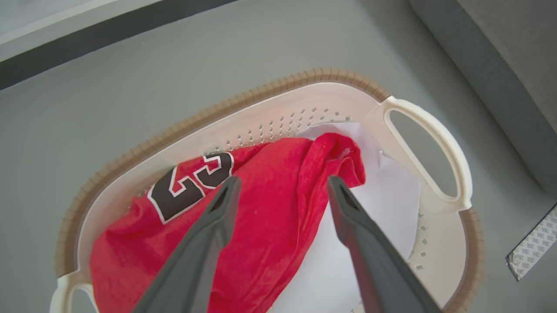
Question: Is point (x=157, y=106) in front of point (x=400, y=53), as seen from the camera?
Answer: Yep.

Question: From the viewpoint of this shot, is point (x=115, y=248) under 8cm away?
Answer: Nope.

Question: Does the garment at (x=269, y=208) appear deeper in the image than the brown-rimmed basket at (x=269, y=96)?
Answer: Yep.

Question: Tell which is farther away: point (x=59, y=105) or point (x=47, y=271). Reply in plain English.
Answer: Point (x=59, y=105) is more distant.

Question: Can you measure point (x=47, y=271) to point (x=229, y=282)? Answer in cm. Reply in plain English.
Answer: Straight line: 26.8cm.

Question: Give the depth of point (x=229, y=282) relative to the camera. Answer in cm. Reply in plain English.
Answer: The depth is 19.5cm.

Question: Find the real distance, not the image one, between the brown-rimmed basket at (x=269, y=96) and the garment at (x=269, y=208). Answer in cm. Reply in plain English.
Answer: They're about 11.0cm apart.

Question: Please compute the straight-line distance between point (x=115, y=248) and point (x=157, y=106). Answer in cm. Reply in plain English.
Answer: The distance is about 24.4cm.

